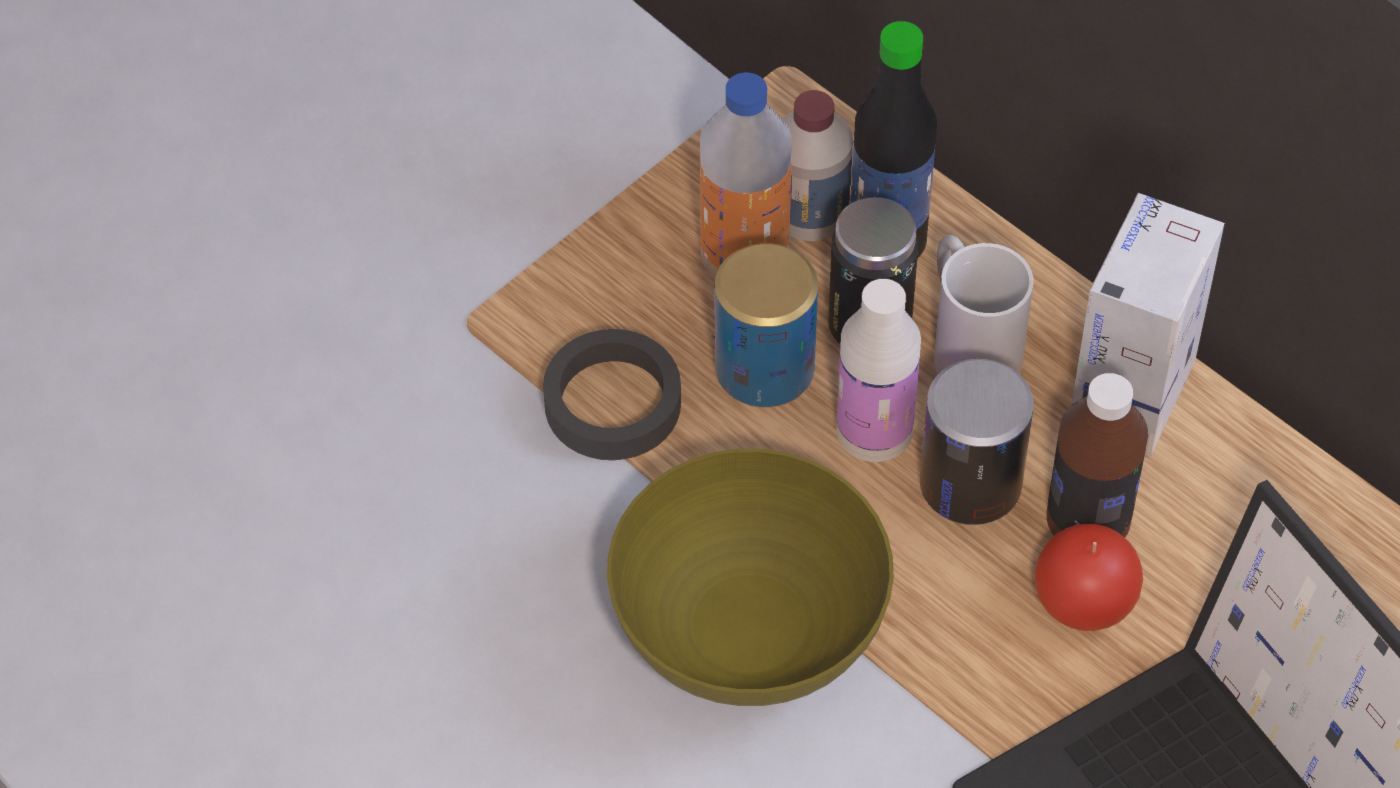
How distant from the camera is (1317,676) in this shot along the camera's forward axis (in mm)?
2065

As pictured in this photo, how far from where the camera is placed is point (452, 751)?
2161mm

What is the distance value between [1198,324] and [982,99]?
689 mm

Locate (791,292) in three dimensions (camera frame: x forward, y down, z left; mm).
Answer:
(2243, -72, -65)

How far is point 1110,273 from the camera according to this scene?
2178mm

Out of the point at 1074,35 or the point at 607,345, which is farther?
the point at 1074,35

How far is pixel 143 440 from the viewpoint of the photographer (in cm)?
230.9

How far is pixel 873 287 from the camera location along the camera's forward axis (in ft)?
7.141

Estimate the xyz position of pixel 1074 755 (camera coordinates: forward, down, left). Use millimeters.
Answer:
(2139, 246, -254)

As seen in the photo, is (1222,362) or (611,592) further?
(1222,362)

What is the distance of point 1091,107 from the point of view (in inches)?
109.75

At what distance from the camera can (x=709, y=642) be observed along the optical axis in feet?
7.224

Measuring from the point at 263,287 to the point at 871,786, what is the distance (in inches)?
24.31

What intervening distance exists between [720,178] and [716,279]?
3.15 inches

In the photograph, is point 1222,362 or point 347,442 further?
point 1222,362

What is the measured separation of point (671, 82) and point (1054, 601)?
576mm

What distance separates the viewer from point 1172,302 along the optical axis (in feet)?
7.098
